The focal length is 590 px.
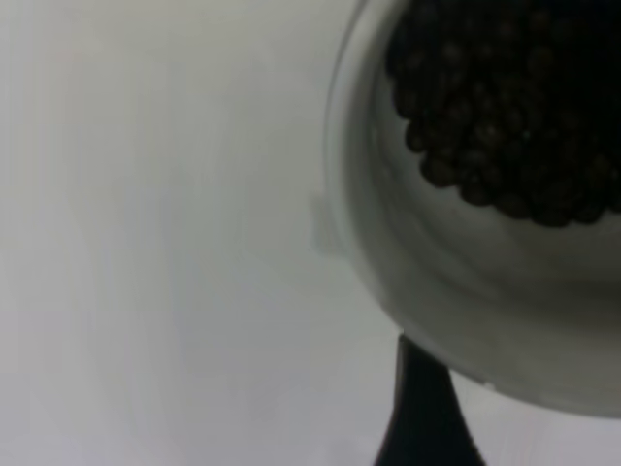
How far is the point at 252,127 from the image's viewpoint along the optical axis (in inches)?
7.66

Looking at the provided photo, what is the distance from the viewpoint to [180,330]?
239 millimetres

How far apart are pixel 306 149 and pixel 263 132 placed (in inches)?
0.60

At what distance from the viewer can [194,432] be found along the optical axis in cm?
26.2

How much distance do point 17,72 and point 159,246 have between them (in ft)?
0.26

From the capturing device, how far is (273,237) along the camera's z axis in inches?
8.20

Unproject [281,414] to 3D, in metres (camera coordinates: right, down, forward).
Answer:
(-0.014, 0.071, 0.243)

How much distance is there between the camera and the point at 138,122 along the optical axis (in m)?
0.21

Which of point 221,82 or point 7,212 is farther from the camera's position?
point 7,212

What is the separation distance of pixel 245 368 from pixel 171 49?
12.3 cm

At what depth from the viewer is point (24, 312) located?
0.839ft

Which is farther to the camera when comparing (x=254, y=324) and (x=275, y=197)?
(x=254, y=324)

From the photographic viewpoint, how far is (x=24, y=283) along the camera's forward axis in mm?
249

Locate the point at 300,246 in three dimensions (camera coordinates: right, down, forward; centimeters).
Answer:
(-0.6, 0.2, 20.7)

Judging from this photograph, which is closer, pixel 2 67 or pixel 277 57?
pixel 277 57

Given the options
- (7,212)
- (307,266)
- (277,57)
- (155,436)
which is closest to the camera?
(277,57)

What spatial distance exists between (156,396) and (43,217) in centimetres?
8.8

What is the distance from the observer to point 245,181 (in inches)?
8.03

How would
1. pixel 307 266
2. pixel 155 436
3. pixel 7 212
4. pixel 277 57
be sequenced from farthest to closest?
pixel 155 436
pixel 7 212
pixel 307 266
pixel 277 57

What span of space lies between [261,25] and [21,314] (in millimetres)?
165

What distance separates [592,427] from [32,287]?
0.724 feet

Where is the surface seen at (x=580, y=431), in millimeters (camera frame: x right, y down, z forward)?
(90, 66, 206)

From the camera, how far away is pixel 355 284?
0.678 ft
